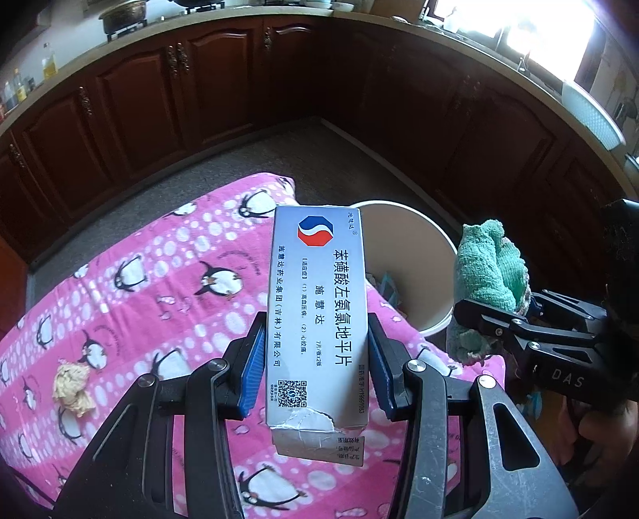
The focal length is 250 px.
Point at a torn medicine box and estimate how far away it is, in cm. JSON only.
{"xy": [318, 325], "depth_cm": 10.5}
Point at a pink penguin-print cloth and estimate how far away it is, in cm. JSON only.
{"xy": [163, 302], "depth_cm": 23.0}
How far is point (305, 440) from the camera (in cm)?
8.4
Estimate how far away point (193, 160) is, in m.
1.101
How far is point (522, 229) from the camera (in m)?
0.726
